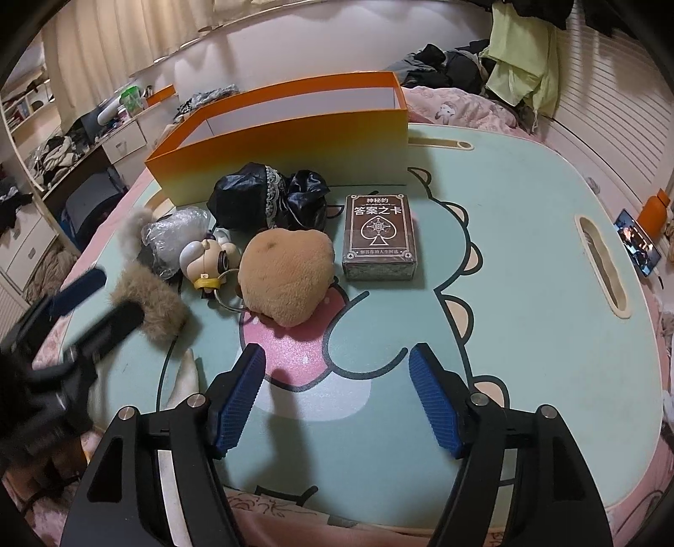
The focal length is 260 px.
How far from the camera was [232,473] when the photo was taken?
97 mm

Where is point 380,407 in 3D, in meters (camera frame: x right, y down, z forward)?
(0.020, 0.058, 0.110)

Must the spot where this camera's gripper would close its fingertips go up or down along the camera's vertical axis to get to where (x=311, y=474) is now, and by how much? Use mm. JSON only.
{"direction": "down", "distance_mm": 52}

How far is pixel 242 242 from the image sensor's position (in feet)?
0.58

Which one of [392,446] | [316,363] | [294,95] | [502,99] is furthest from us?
[502,99]

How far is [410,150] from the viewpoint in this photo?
0.22 meters

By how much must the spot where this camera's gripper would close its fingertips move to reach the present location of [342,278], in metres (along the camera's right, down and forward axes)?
(0.003, -0.039, 0.022)

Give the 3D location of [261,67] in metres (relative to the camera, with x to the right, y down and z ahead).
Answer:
(-0.408, -1.191, 1.012)

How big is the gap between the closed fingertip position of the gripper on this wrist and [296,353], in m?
0.02

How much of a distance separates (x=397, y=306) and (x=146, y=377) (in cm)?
16.7

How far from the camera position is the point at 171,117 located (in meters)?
1.06

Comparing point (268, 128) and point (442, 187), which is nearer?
point (268, 128)

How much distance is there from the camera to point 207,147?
0.17 metres

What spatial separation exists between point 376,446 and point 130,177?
1760 millimetres

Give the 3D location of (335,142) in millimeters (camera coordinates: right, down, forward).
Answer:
(-1, -98, 161)

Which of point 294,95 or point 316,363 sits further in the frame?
point 294,95

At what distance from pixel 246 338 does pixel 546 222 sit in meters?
0.23

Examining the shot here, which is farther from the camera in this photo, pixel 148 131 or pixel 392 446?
pixel 148 131

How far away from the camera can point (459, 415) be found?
6.6cm

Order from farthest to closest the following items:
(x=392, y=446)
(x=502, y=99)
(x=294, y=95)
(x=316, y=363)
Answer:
(x=502, y=99) → (x=294, y=95) → (x=316, y=363) → (x=392, y=446)

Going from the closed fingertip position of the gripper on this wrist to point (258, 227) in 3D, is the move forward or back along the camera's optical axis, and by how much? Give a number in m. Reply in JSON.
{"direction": "forward", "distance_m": 0.035}

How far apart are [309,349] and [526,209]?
0.635ft

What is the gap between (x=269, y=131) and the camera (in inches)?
6.12

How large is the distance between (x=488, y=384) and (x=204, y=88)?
1.76m

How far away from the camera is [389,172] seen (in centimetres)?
18.1

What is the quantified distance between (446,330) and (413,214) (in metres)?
0.09

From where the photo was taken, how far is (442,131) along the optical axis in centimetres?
23.5
